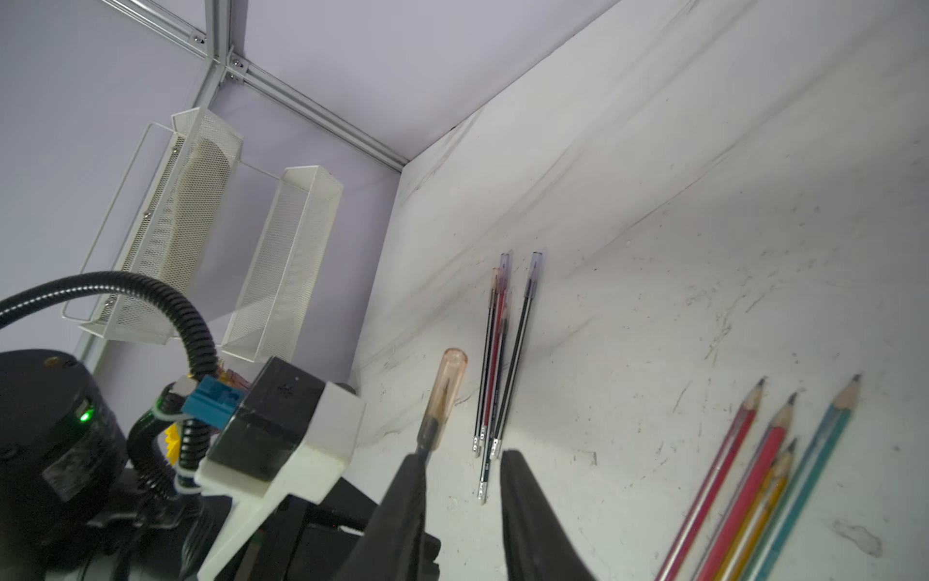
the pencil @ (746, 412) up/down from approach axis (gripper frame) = 0.053 m down
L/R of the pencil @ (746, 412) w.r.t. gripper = right
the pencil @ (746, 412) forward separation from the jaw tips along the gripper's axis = 0.071 m
